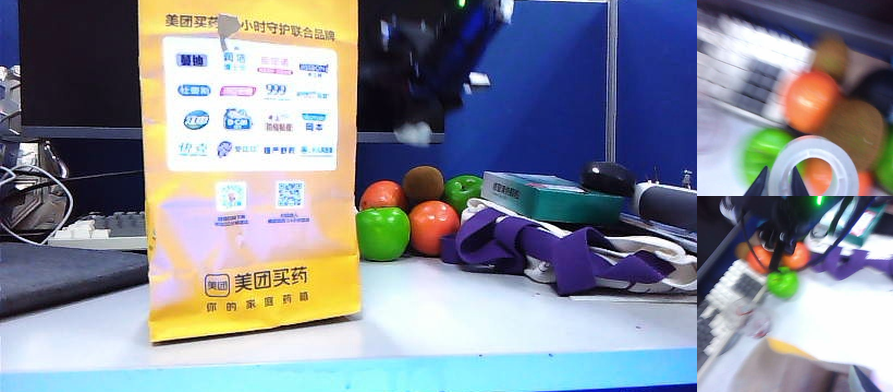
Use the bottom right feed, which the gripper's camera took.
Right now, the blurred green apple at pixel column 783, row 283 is 396 mm from the gripper tips.
